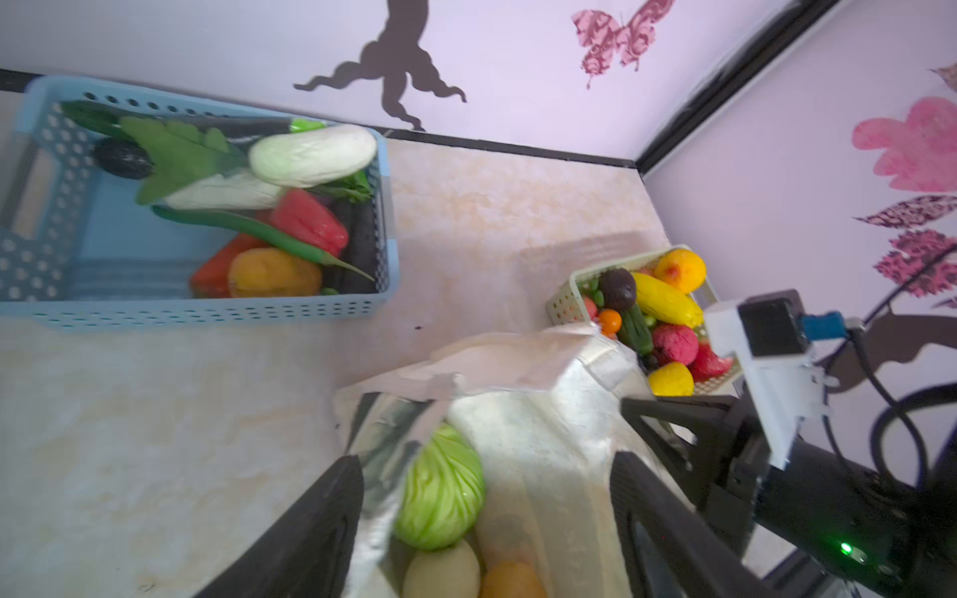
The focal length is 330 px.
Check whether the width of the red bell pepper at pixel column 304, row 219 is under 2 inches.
Yes.
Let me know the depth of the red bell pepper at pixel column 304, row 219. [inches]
13.3 inches.
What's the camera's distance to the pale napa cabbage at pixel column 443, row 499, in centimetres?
28.5 centimetres.
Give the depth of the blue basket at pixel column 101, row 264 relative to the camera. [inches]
12.5 inches.
